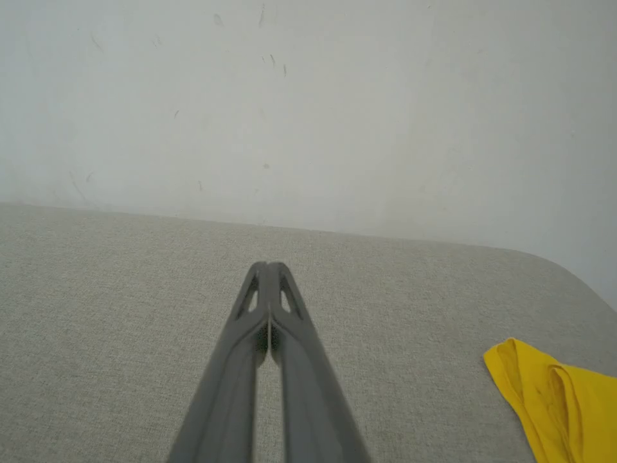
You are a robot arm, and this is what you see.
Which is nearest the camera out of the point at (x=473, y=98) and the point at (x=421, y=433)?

the point at (x=421, y=433)

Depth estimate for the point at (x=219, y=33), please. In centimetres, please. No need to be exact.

47 cm

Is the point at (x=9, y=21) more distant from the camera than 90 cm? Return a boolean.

false

